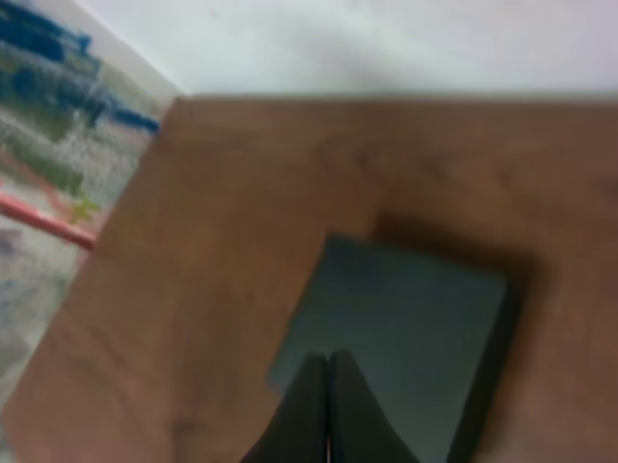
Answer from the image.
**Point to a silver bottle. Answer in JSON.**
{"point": null}

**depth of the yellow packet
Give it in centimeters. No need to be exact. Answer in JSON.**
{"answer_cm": null}

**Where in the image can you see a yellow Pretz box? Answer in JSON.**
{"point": null}

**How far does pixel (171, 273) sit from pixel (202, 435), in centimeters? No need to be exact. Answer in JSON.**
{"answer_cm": 29}

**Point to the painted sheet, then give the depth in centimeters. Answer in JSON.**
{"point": [4, 167], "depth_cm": 85}

